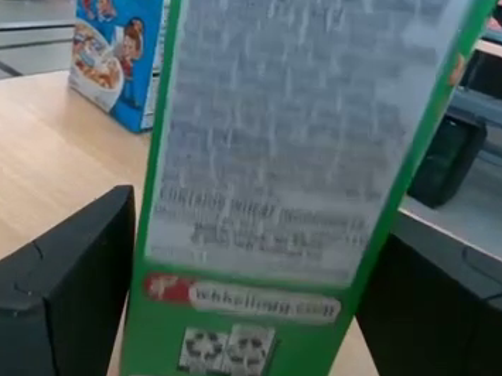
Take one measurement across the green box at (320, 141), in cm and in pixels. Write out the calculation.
True size ≈ 4.2 cm
Edges: (157, 118), (420, 155)
Size in the image = sqrt((420 - 157)^2 + (155 - 118)^2) = 266 px
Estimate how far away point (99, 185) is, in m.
0.20
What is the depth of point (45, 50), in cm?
348.9
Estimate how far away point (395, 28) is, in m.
0.06
